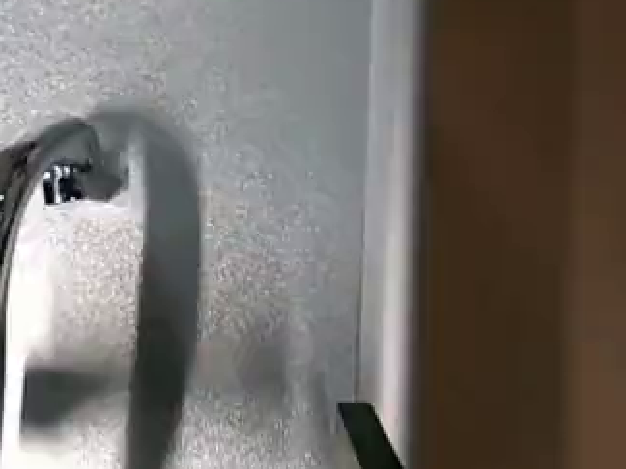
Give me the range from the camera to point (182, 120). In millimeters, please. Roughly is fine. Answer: 162 mm
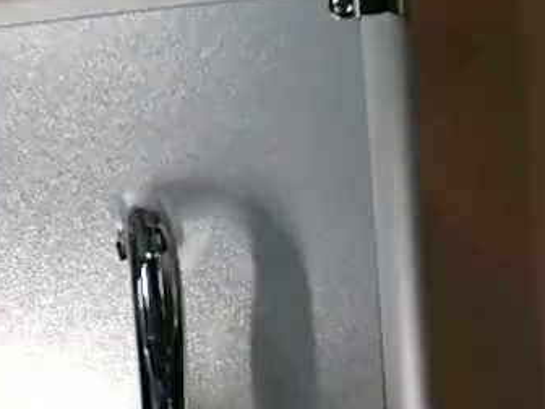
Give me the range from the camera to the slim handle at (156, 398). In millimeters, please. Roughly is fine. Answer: 141 mm
